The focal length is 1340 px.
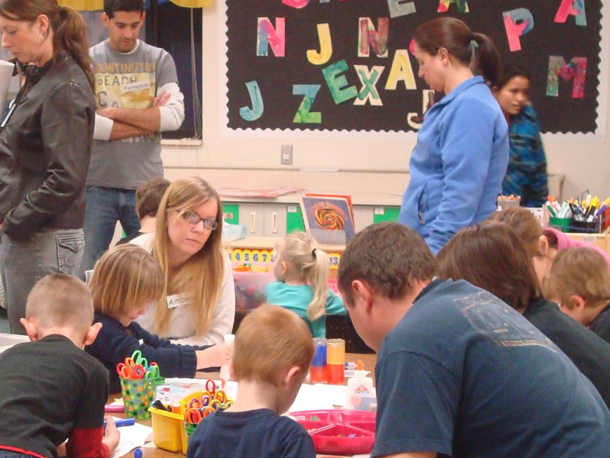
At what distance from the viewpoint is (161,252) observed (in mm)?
3873

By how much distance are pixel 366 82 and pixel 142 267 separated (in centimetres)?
473

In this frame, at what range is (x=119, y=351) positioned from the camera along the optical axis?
3.37m

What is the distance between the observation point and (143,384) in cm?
318

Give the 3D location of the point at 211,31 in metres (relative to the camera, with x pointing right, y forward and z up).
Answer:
(-0.57, 8.11, 1.19)

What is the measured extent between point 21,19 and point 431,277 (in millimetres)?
1979

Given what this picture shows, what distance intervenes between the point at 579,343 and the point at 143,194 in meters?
1.97

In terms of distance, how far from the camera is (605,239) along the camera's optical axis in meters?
5.95

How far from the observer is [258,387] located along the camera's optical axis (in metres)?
2.62

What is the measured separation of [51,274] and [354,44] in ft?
15.7

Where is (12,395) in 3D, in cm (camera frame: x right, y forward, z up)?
(-61, 272, -34)

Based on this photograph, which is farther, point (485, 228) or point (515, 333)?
point (485, 228)

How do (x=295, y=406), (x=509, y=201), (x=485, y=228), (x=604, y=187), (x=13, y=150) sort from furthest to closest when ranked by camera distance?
(x=604, y=187)
(x=509, y=201)
(x=13, y=150)
(x=295, y=406)
(x=485, y=228)

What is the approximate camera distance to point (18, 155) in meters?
4.13

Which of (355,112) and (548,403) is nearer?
(548,403)

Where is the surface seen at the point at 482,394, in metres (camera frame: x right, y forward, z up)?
(0.29, 2.24, -0.27)

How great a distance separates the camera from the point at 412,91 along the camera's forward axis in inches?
310

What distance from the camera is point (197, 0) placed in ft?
26.4

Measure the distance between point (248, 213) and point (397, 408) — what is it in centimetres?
539

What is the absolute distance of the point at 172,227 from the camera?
3824 millimetres

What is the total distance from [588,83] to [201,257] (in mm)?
4248

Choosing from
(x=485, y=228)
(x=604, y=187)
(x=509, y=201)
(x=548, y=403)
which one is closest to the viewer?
(x=548, y=403)

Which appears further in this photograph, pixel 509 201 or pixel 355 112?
pixel 355 112
